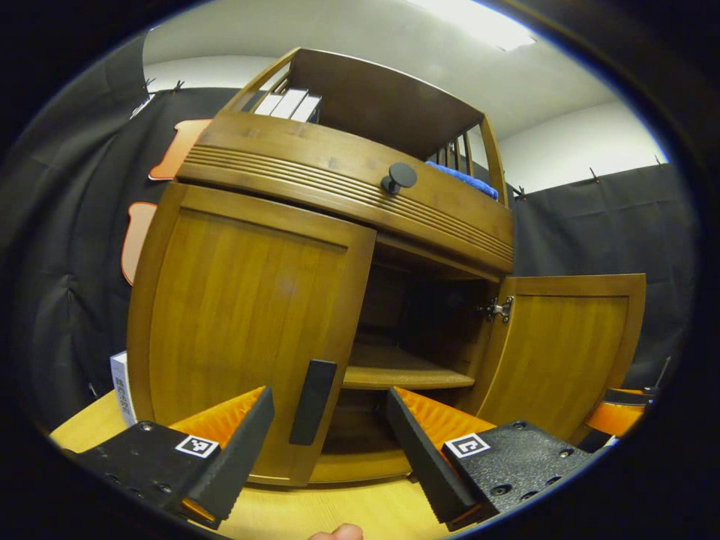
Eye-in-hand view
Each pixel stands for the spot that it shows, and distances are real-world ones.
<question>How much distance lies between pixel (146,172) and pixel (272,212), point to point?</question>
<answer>~0.712 m</answer>
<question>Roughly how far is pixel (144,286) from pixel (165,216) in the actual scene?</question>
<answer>About 0.096 m, straight-line.</answer>
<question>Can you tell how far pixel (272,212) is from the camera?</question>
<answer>0.250 m, roughly.</answer>
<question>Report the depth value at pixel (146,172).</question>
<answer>Looks like 0.490 m.</answer>
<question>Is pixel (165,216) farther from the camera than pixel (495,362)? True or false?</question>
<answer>false</answer>
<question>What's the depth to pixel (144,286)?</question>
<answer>Its depth is about 0.190 m.</answer>
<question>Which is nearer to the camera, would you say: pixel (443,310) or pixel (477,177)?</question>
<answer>Pixel (443,310) is closest.</answer>
